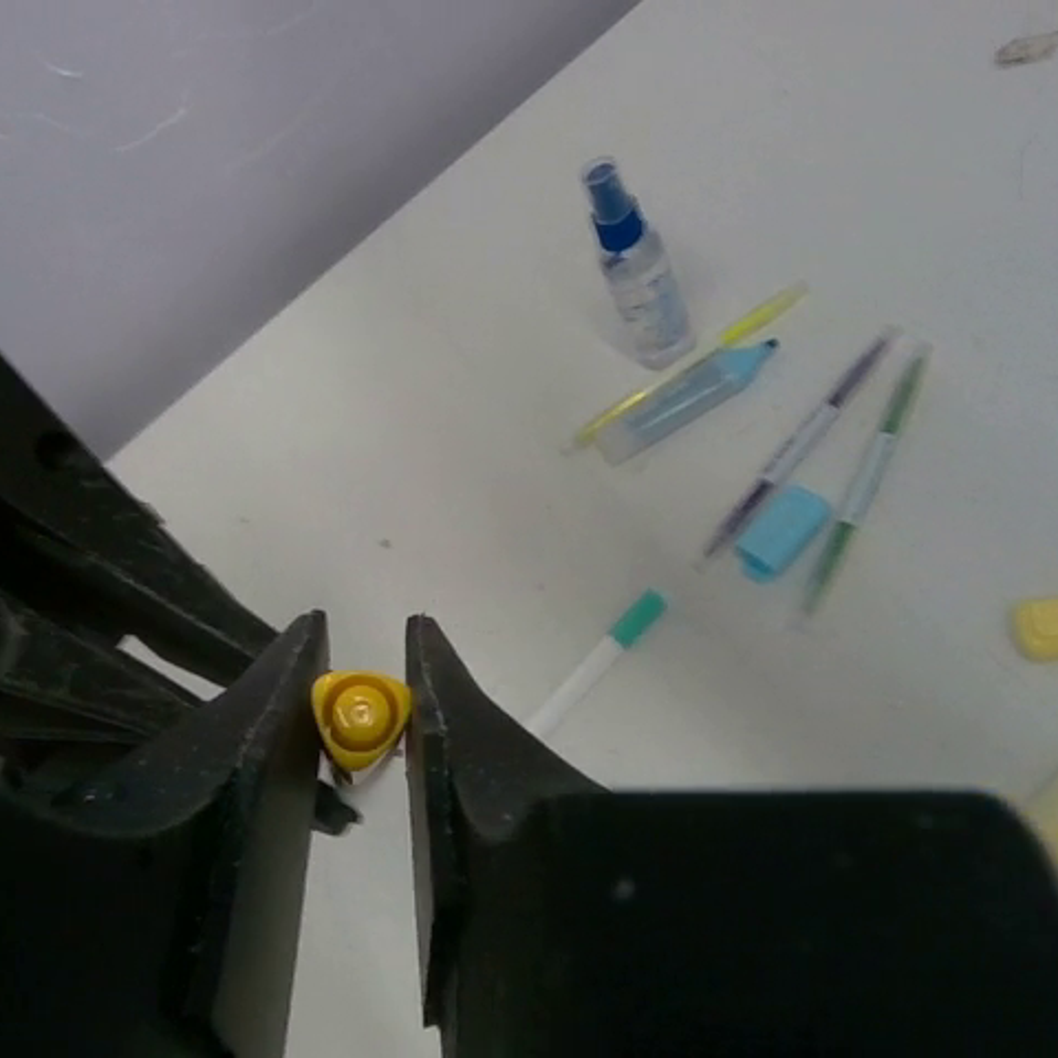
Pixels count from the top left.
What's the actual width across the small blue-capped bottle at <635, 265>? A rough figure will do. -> ~3 cm
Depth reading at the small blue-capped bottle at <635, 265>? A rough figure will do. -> ~42 cm
